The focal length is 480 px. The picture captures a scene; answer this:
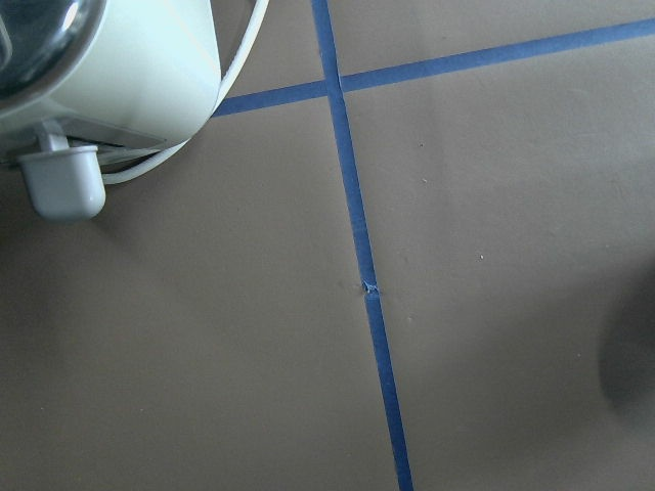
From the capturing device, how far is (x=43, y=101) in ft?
0.444

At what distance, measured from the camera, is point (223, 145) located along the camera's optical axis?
30.7 cm

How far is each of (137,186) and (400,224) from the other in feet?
0.569

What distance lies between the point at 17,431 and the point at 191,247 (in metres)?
0.180

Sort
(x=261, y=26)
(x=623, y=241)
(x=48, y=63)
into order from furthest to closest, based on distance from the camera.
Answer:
(x=623, y=241), (x=261, y=26), (x=48, y=63)

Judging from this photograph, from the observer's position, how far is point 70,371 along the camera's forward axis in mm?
325

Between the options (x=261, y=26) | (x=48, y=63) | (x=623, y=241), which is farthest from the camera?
(x=623, y=241)

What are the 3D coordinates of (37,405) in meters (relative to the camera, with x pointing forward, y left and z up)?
(0.327, 0.201, -0.109)

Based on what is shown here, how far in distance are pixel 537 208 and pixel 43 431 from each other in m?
0.371

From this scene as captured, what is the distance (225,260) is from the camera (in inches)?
12.46

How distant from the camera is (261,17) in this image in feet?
0.956

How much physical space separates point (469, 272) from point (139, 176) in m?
0.226

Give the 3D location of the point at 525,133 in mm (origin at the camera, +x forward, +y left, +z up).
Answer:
(309, -128, 75)

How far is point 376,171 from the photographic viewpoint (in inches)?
12.22

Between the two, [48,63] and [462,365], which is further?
[462,365]

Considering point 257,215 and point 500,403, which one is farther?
point 500,403

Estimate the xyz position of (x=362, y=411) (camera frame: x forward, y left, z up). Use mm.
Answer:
(332, -24, -114)

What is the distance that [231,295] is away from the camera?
1.048ft

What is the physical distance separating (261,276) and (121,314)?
0.098 meters

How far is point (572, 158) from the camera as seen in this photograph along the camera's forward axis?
0.311m

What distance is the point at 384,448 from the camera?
33.6 cm

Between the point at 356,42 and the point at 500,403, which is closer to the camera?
the point at 356,42
